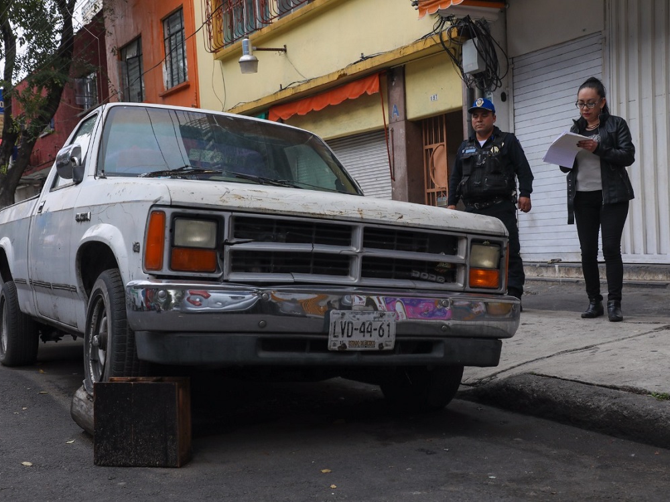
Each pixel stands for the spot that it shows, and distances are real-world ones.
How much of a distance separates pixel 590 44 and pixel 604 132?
307 centimetres

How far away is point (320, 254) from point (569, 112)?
21.2 feet

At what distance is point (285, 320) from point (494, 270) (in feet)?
4.11

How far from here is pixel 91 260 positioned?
4.56 m

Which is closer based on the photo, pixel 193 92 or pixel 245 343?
pixel 245 343

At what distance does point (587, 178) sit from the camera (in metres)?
6.50

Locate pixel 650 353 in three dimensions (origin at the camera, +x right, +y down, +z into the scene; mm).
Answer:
(1896, 619, 5037)

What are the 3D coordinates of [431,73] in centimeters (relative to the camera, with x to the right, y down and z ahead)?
(129, -235, 1109)

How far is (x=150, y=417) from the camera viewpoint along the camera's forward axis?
353 cm

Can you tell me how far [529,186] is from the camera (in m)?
6.69

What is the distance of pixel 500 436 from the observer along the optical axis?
163 inches

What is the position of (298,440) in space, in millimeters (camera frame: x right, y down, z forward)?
(-177, 919, 4045)

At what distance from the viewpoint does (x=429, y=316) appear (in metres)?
3.88

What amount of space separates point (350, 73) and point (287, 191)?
28.5 ft

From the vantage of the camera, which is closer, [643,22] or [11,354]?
[11,354]

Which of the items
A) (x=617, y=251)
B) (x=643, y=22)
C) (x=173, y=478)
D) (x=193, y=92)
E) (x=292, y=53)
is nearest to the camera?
(x=173, y=478)

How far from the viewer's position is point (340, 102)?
12.8 metres

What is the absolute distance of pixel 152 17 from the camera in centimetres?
1940

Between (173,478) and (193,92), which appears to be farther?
(193,92)

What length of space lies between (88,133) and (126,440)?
93.6 inches

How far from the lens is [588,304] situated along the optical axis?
775 cm

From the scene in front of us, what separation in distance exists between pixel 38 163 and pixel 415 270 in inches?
1098

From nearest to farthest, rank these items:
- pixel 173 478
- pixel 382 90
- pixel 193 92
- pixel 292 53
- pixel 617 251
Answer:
pixel 173 478, pixel 617 251, pixel 382 90, pixel 292 53, pixel 193 92
